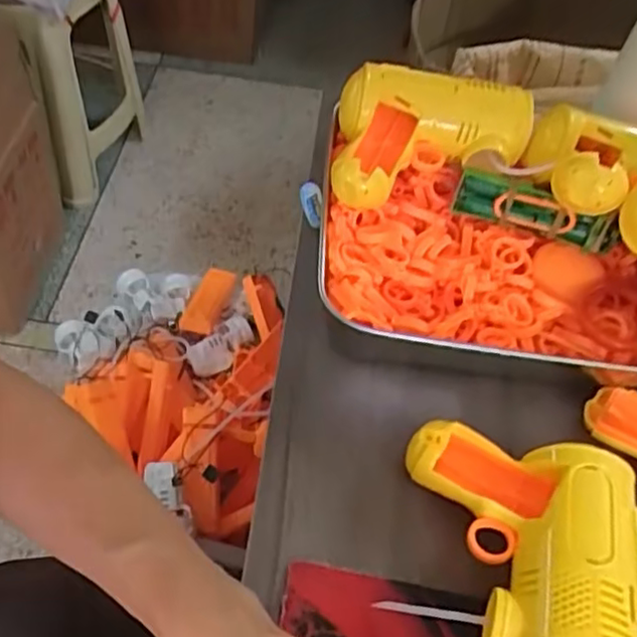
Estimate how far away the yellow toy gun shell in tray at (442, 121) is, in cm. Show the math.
Opposite edges: (338, 128), (533, 128)
Actual size ≈ 13.5 cm
Size in pixels = 533 - 338 = 195 px
Focal length ≈ 670 px
Distance from the camera = focal length · actual size / size in pixels = 670 · 13.5 / 195 = 46.4 cm
